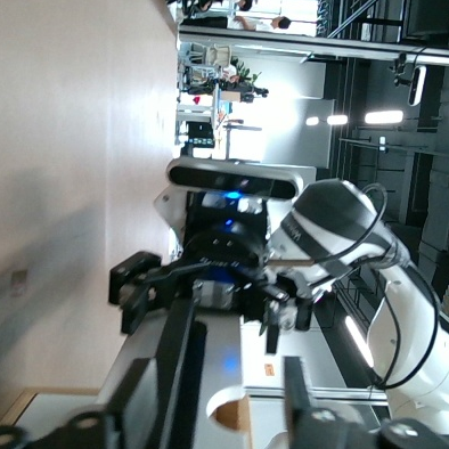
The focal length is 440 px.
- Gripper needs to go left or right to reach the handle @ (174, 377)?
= left
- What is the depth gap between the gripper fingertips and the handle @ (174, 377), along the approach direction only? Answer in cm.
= 2.7
